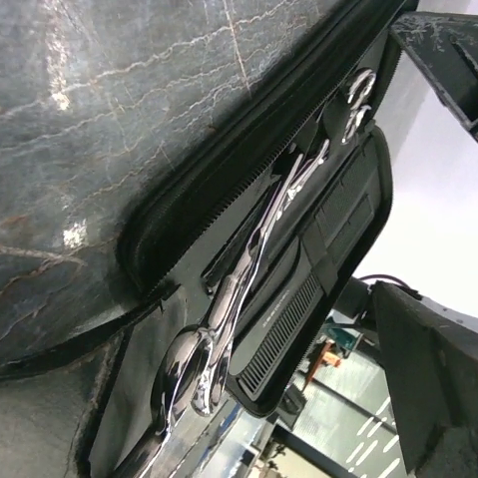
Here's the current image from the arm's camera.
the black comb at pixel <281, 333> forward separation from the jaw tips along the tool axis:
3 centimetres
